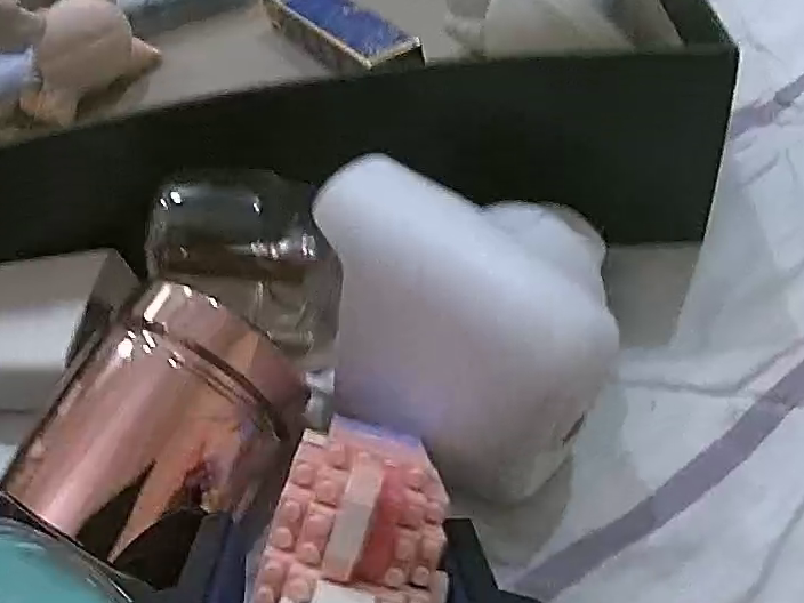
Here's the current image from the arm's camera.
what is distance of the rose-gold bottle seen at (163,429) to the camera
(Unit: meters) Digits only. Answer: 0.119
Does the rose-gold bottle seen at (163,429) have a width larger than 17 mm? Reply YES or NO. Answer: YES
